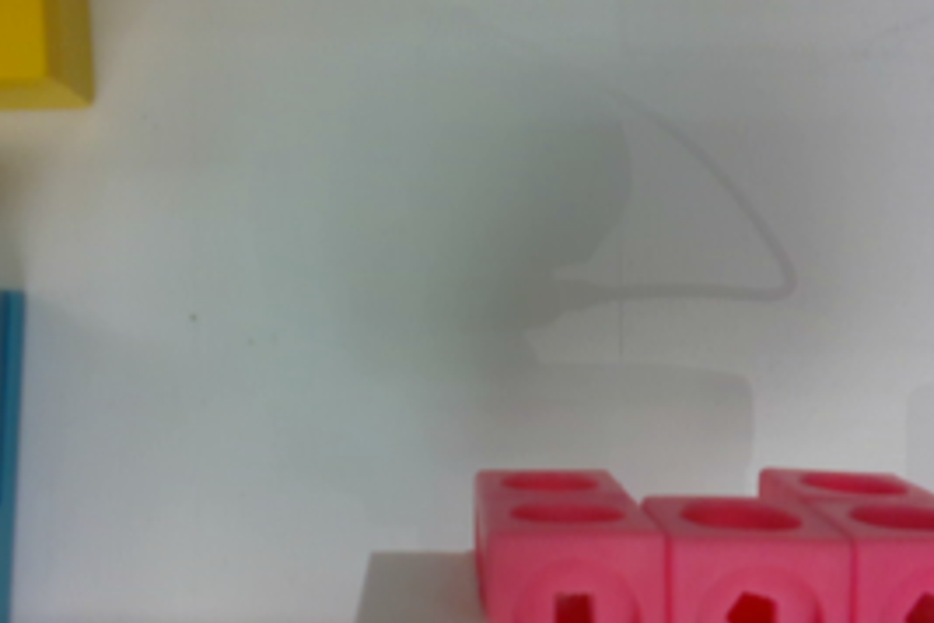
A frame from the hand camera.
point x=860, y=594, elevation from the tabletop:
10 cm
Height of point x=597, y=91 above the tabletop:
0 cm
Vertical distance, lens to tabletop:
20 cm
